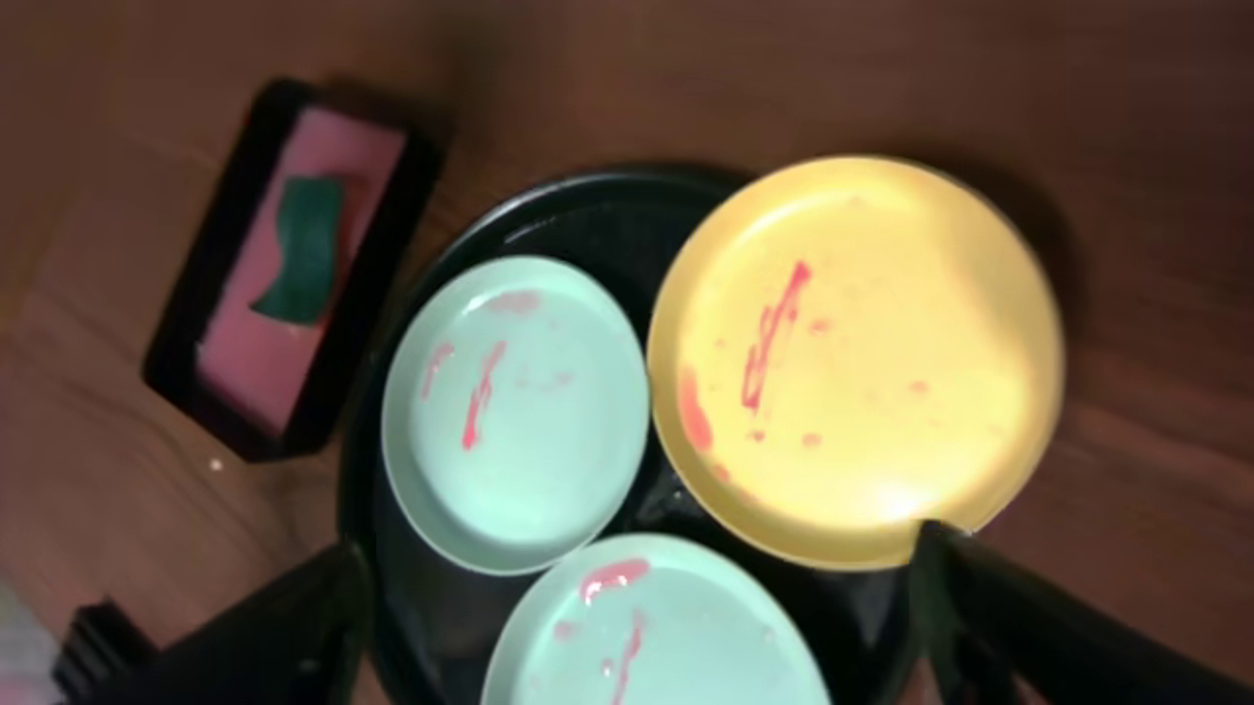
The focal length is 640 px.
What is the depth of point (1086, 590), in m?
0.27
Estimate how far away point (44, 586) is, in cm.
59.3
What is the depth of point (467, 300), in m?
0.41
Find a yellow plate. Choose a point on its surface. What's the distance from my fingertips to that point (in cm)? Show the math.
Where the fingertips would meet: pixel (620, 583), depth ≈ 9.5 cm
Yellow plate: pixel (855, 339), depth ≈ 29.4 cm
Ahead = object depth - fingertip depth = 29.4 - 9.5 = 19.9 cm
Right of the fingertips ≈ 10.8 cm
Down from the fingertips ≈ -4.0 cm
Distance = √(ahead² + right² + down²) = √(19.9² + 10.8² + (-4.0)²) = 23.0 cm
